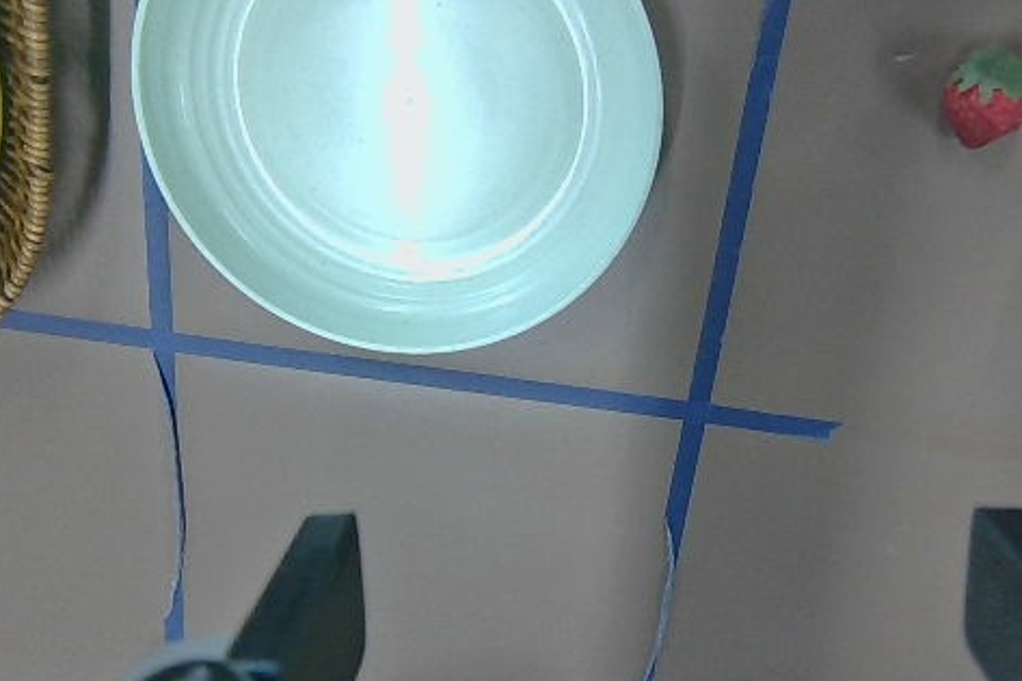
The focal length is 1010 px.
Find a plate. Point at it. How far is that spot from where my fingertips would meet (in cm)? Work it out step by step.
Where the fingertips would meet: pixel (662, 534), depth ≈ 15.9 cm
Plate: pixel (396, 87), depth ≈ 38.5 cm
Ahead = object depth − fingertip depth = 38.5 − 15.9 = 22.6 cm
Right of the fingertips ≈ -8.5 cm
Down from the fingertips ≈ -11.5 cm
Total distance = √(ahead² + right² + down²) = √(22.6² + (-8.5)² + (-11.5)²) = 26.7 cm
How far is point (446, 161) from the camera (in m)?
0.396
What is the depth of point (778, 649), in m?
0.495
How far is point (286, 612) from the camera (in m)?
0.115
